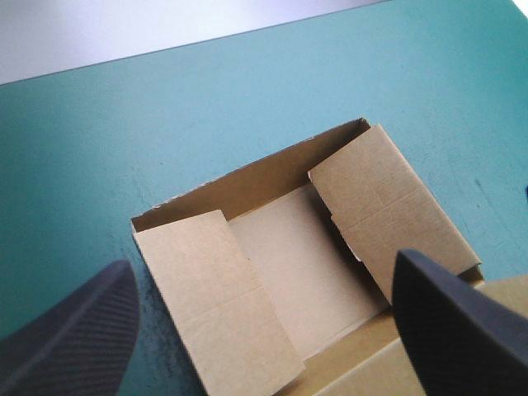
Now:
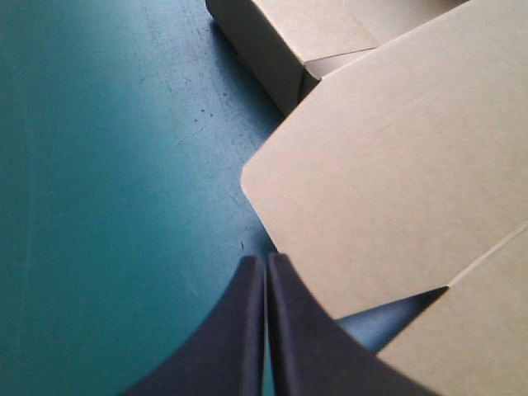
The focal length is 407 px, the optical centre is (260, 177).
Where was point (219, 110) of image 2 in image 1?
out of view
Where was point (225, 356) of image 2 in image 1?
on the gripper
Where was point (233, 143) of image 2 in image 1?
out of view
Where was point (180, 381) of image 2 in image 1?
on the gripper
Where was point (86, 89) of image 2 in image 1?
out of view
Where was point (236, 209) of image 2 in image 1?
out of view
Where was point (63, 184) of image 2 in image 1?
out of view
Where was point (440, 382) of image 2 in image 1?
out of view
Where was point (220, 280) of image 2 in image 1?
out of view
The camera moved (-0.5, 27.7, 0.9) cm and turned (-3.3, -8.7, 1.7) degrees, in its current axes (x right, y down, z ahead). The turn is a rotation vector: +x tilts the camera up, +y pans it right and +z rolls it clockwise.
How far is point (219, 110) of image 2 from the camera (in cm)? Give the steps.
Match in image 1: out of view, so can't triangulate
Depth ≈ 42.0 cm
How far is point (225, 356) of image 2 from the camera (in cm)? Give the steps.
Match in image 1: it moves with the camera, so can't triangulate
Depth ≈ 6.9 cm
